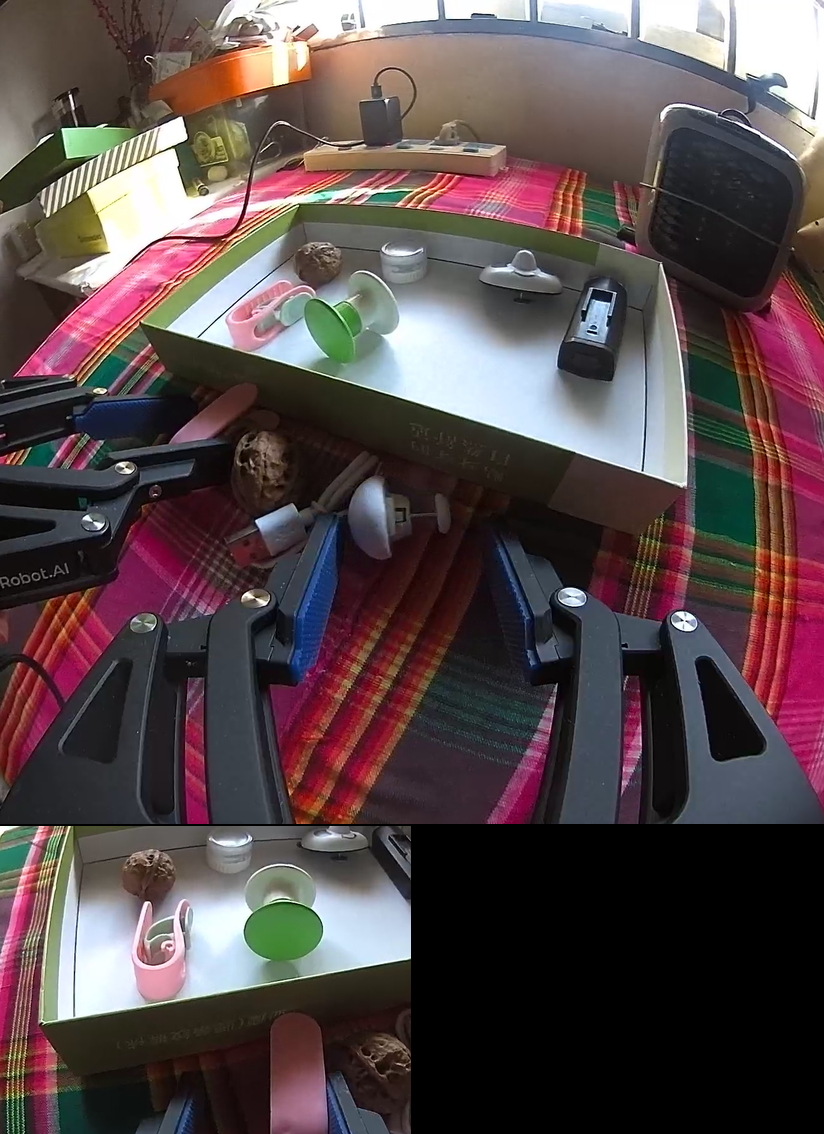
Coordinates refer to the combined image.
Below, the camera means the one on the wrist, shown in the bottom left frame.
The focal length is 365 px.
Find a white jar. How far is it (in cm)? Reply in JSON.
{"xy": [229, 851], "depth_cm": 19.3}
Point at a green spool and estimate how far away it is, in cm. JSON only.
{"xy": [282, 919], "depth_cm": 14.6}
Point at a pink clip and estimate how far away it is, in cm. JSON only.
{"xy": [160, 954], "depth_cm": 14.5}
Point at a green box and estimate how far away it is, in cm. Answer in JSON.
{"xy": [201, 1043], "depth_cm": 12.7}
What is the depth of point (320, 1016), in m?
0.140
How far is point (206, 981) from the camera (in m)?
0.154
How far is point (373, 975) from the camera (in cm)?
12.7
